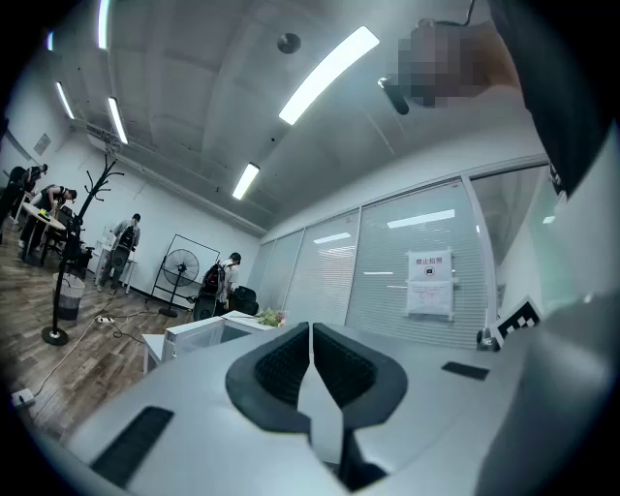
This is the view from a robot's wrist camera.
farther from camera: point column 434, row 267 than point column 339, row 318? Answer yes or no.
no
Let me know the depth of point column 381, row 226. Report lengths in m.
Looks like 1.53 metres.
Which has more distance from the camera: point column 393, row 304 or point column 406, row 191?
Point column 406, row 191 is further.
